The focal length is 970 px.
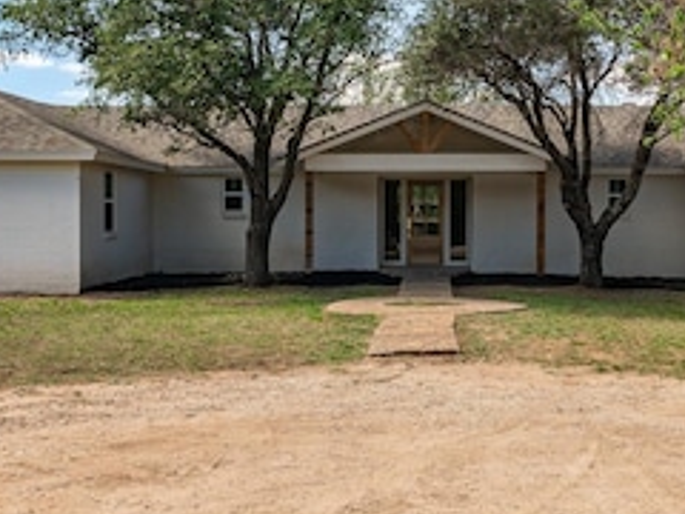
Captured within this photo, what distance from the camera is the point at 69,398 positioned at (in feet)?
28.1

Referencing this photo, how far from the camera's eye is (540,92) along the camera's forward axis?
18.0 m

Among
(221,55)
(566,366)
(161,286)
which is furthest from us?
(161,286)

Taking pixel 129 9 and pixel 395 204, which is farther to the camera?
pixel 395 204

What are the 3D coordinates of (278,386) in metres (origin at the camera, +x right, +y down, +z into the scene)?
(-0.56, 1.18, 9.03)

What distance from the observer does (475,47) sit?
17163 mm

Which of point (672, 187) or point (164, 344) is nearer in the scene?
point (164, 344)

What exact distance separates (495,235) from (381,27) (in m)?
5.94

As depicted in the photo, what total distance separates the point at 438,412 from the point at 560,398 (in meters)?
1.25

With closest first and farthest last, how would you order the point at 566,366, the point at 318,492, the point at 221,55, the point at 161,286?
the point at 318,492, the point at 566,366, the point at 221,55, the point at 161,286

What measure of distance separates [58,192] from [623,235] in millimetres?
11502

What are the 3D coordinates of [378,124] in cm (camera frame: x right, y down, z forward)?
(75, -266, 1917)

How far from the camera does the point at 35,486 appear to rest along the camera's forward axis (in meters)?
5.89

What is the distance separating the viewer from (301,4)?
16.3 m

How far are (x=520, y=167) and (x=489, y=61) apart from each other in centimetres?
243

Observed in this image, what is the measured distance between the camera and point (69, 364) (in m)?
10.3

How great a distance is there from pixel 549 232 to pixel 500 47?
17.1ft

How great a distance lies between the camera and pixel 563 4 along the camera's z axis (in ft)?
52.7

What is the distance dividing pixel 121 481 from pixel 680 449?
145 inches

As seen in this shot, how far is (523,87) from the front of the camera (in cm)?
1809

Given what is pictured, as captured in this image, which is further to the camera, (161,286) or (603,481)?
(161,286)

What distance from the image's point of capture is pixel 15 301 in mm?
16625

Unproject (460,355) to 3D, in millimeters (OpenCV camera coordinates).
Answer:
(1335, 1078, 10693)
